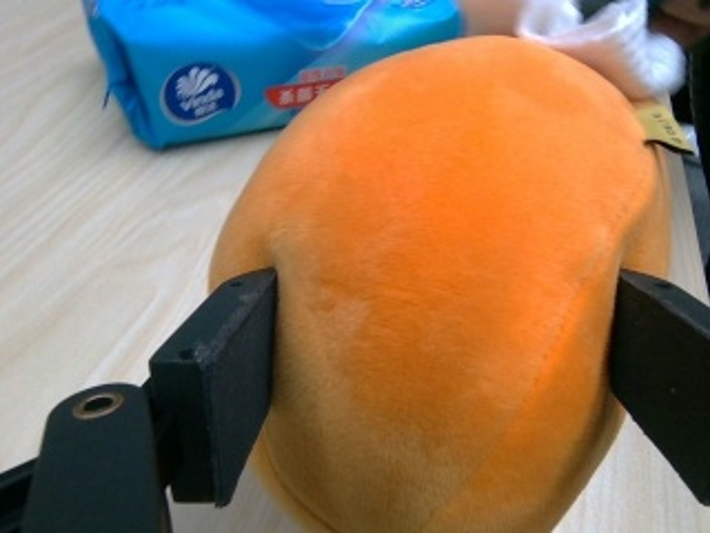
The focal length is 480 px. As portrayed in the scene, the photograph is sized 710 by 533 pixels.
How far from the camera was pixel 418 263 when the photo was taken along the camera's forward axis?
0.077 meters

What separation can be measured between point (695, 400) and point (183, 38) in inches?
9.33

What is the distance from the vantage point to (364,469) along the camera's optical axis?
0.253 ft

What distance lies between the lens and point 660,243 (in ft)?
0.311

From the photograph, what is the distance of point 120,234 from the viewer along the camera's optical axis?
0.223m

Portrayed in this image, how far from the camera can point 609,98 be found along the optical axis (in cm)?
9.4

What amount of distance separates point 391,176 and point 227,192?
0.575ft

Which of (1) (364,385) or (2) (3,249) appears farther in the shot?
(2) (3,249)

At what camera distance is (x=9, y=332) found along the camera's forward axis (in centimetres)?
18.9

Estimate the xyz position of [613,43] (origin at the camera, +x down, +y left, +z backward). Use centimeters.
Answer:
(-5.7, -6.6, -11.8)

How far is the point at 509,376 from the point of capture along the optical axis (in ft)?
0.239

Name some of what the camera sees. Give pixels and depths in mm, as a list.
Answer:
- toy (451, 276): 76 mm

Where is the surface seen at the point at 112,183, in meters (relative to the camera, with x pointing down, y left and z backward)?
(-0.040, 0.117, -0.244)

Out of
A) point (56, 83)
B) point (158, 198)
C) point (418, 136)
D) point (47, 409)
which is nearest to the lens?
point (418, 136)

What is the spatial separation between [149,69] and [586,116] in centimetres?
20.0

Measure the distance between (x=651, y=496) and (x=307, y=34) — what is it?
0.796 ft

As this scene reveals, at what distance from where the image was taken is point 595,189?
0.266ft
